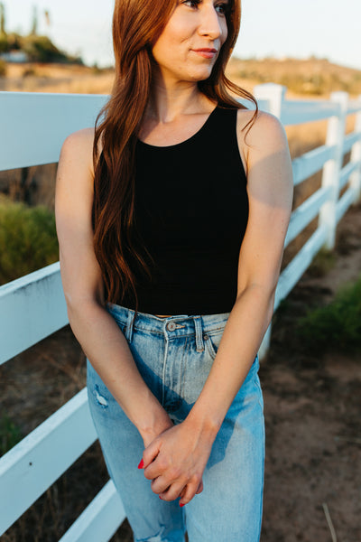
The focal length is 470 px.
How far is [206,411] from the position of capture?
1.10 metres

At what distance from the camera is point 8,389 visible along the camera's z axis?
2.88m

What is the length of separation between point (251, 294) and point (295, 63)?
79.0 m

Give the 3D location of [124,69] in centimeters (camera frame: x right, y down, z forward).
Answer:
(-16, -58, 135)

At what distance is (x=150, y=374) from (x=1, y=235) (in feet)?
9.32

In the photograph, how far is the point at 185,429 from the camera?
3.60 feet

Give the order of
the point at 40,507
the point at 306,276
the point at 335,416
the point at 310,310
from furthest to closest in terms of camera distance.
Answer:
the point at 306,276 > the point at 310,310 > the point at 335,416 > the point at 40,507

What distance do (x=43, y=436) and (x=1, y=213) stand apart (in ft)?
8.64

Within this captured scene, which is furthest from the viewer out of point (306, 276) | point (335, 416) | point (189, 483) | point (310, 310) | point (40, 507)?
point (306, 276)

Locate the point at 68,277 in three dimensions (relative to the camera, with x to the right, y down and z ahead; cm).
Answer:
(-29, 2, 122)

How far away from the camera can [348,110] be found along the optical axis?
5855mm

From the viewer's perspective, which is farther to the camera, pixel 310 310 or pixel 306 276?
pixel 306 276

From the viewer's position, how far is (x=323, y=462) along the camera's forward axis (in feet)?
8.17

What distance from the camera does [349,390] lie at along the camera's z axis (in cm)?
307

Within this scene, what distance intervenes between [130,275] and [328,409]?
2142 millimetres

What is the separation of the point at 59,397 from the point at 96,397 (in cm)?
162

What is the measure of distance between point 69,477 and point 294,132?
28.1ft

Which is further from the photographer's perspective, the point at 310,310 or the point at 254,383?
the point at 310,310

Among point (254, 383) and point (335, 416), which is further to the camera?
point (335, 416)

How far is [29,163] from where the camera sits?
1.32 metres

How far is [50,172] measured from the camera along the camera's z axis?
4.94 metres

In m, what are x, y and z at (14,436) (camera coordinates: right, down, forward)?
(-0.81, 0.81, 2.31)

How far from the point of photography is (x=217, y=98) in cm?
135
